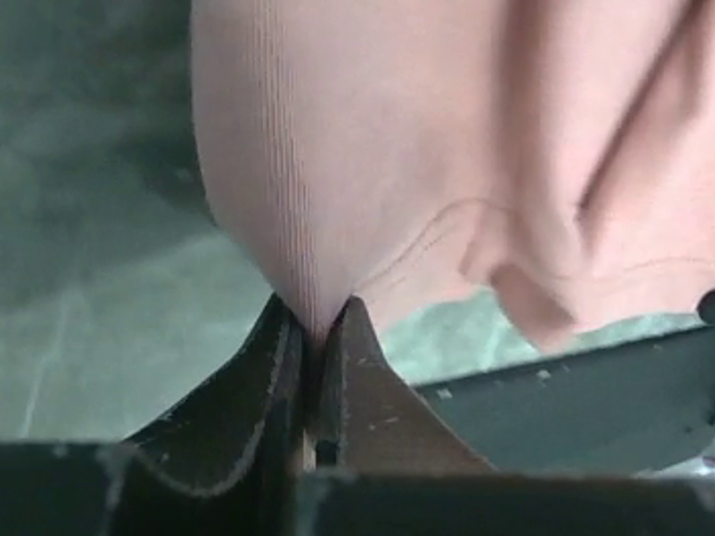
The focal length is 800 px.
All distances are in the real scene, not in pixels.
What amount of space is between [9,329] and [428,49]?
0.100m

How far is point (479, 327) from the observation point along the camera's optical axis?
10.08 inches

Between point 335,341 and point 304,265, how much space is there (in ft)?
0.115

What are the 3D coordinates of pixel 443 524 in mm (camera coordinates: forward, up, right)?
(33, -10, 3)

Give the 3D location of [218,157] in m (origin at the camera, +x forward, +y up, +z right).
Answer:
(0.143, 0.020, -0.025)

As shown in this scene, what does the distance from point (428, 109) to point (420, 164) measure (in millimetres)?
13

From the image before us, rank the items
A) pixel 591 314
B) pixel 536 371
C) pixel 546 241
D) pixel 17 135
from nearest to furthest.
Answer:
pixel 17 135
pixel 546 241
pixel 591 314
pixel 536 371

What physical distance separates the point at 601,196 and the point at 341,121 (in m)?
0.090

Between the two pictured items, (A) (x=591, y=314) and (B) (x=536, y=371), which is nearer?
(A) (x=591, y=314)

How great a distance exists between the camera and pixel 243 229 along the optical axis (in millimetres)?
149

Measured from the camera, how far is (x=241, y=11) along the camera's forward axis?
0.128 metres

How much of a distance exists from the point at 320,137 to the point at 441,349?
118 millimetres

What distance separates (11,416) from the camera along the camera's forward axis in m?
0.171

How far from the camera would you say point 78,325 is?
6.43 inches

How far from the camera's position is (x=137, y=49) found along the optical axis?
0.421 ft

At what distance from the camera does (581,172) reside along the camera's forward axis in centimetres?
20.2

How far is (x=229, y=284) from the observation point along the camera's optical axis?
179mm

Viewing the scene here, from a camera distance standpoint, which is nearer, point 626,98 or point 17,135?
point 17,135

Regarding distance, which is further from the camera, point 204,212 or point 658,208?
point 658,208

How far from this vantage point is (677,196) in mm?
231

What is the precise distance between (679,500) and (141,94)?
120 mm

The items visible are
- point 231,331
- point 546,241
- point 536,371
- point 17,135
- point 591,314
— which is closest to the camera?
point 17,135

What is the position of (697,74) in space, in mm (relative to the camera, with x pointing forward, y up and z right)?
(201, 50, 87)
